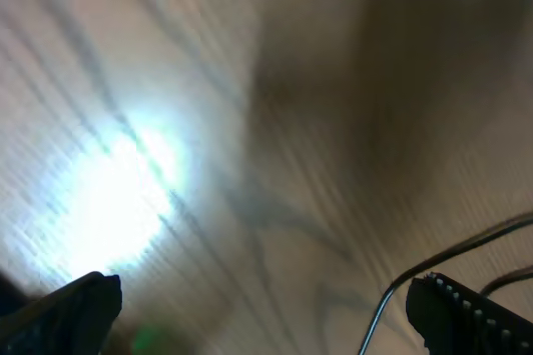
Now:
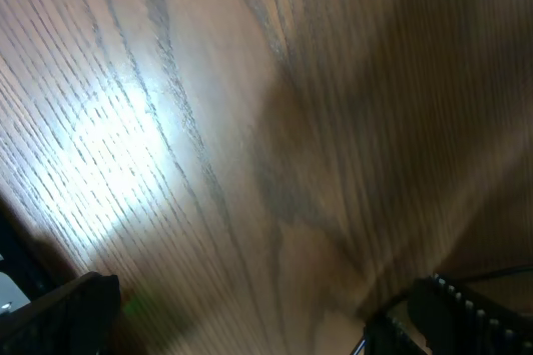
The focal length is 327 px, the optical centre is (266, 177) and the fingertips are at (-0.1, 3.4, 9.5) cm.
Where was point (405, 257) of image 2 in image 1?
[392, 236]
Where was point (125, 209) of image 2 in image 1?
[105, 249]
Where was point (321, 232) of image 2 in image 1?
[298, 230]
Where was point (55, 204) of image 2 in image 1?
[39, 259]
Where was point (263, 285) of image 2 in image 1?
[258, 295]
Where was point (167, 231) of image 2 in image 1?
[150, 261]
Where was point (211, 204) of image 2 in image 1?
[184, 226]
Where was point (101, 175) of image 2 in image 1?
[77, 222]
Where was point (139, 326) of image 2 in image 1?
out of view
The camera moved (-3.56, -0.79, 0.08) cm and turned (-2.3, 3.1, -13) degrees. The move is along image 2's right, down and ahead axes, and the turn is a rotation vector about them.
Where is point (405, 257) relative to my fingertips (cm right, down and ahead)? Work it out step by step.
In image 1: (392, 236)
Lens distortion: small
Without the rotation = (392, 236) rotated by (2.3, -3.1, 13) degrees = (357, 246)
Shift in x = 357 - 405 = -48 px
Pixels from centre = 357 - 266 = 91 px
Depth = (focal length * move right - pixels from centre * move ahead) / shift = (327 * (-3.56) - 91 * 0.08) / (-48) = (-1164.12 - 7.28) / (-48) = -1171.4 / (-48) = 24.4 cm
Right of the camera = (x - centre x) * depth / focal length = (405 - 266) * 24.4 / 327 = 10.4 cm
Down from the camera = (y - centre y) * depth / focal length = (257 - 177) * 24.4 / 327 = 6.0 cm
Offset = (right, down, depth) - fingertips = (10.4, 6.0, 24.4) - (-0.1, 3.4, 9.5) = (10.5, 2.6, 14.9) cm
Between the fingers? no
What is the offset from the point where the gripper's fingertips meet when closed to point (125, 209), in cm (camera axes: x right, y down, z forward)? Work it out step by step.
In image 1: (105, 249)
Lens distortion: small
Without the rotation = (105, 249) rotated by (2.3, -3.1, 13) degrees = (73, 197)
Shift in x = 73 - 125 = -52 px
Pixels from centre = 73 - 266 = -193 px
Depth = (focal length * move right - pixels from centre * move ahead) / shift = (327 * (-3.56) - (-193) * 0.08) / (-52) = (-1164.12 - (-15.44)) / (-52) = -1148.68 / (-52) = 22.1 cm
Right of the camera = (x - centre x) * depth / focal length = (125 - 266) * 22.1 / 327 = -9.5 cm
Down from the camera = (y - centre y) * depth / focal length = (209 - 177) * 22.1 / 327 = 2.2 cm
Offset = (right, down, depth) - fingertips = (-9.5, 2.2, 22.1) - (-0.1, 3.4, 9.5) = (-9.4, -1.2, 12.6) cm
Between the fingers? no
